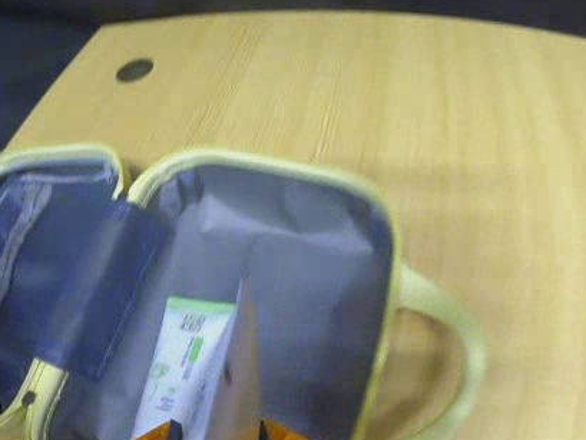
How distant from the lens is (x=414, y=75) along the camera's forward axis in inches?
19.86

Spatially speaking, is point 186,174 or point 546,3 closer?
point 186,174

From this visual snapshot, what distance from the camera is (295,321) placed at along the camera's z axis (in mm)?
341

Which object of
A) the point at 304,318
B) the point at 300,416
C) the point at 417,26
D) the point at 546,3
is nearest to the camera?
the point at 300,416

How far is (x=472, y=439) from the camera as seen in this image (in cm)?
28.8

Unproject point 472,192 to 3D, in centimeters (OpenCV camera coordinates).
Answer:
(16.7, -2.9, 40.7)

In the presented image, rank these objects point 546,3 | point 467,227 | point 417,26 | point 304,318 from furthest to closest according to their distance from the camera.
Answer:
point 417,26
point 546,3
point 467,227
point 304,318

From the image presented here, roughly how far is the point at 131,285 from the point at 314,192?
168 millimetres

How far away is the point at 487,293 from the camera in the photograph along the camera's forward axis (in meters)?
0.352

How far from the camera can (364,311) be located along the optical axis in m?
0.331

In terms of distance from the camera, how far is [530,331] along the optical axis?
1.075 feet

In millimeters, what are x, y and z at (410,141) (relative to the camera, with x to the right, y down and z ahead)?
(120, -89, 450)

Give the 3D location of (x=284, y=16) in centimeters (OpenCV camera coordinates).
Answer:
(-0.1, -33.0, 60.8)

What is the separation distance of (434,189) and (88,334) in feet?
1.065

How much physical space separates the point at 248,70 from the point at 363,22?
0.183 m

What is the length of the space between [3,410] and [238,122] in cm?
40.0

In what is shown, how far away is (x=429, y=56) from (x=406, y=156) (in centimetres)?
18.5

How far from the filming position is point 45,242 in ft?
1.267

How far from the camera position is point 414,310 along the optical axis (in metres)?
0.319

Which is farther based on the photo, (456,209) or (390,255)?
(456,209)

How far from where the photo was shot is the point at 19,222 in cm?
40.5

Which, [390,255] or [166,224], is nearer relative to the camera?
[390,255]

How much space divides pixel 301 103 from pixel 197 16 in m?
0.290
